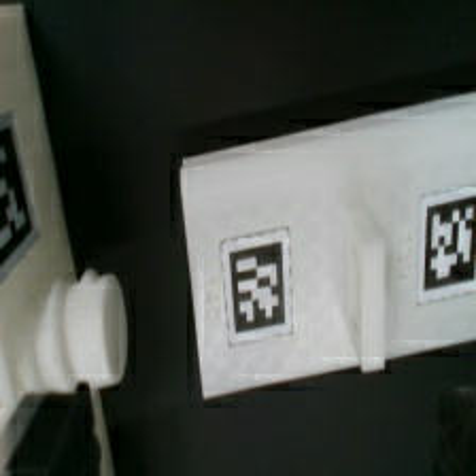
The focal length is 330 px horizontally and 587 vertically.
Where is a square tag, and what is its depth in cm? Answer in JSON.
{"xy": [256, 268], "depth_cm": 12.9}
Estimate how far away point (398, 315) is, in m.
0.134
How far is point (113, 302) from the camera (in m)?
0.113
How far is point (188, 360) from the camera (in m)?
0.150
